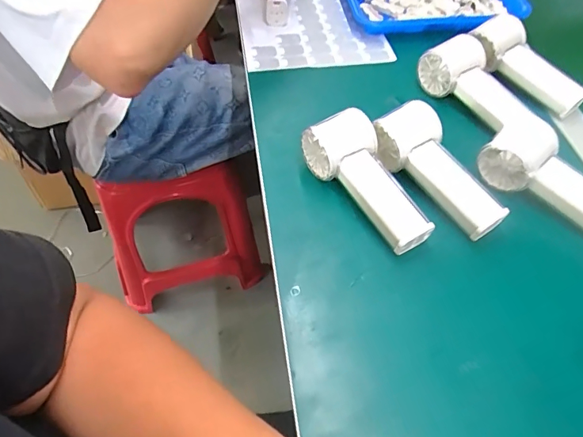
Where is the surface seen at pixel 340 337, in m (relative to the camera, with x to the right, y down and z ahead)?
(0.039, 0.096, 0.357)

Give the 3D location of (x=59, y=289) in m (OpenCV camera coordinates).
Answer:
(-0.144, 0.044, 0.274)

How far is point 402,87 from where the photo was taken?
0.55m

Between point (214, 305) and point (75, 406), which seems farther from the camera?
point (214, 305)

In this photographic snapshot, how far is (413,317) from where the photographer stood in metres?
0.37

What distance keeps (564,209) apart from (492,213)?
0.247ft

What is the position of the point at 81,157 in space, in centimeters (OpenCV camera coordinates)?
(-34.1, -10.0, 71.7)

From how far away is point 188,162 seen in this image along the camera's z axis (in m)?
0.78

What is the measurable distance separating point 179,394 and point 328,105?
392 millimetres

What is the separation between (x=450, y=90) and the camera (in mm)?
514

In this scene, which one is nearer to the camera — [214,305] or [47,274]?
[47,274]

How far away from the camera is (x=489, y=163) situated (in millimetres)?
444

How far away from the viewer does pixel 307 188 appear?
46.3cm

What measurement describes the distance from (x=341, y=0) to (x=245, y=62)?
20.1cm

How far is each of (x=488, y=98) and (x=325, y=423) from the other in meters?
0.37

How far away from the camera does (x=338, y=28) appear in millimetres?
617

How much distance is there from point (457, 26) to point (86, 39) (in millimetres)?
464

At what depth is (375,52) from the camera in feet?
1.92

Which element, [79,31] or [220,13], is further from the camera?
[220,13]

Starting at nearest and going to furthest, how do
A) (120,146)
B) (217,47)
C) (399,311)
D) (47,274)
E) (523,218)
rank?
(47,274), (399,311), (523,218), (120,146), (217,47)

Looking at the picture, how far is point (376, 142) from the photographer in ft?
1.44

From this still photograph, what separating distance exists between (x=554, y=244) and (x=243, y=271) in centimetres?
80.3

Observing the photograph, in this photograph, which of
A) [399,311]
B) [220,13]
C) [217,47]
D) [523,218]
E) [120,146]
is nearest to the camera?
[399,311]
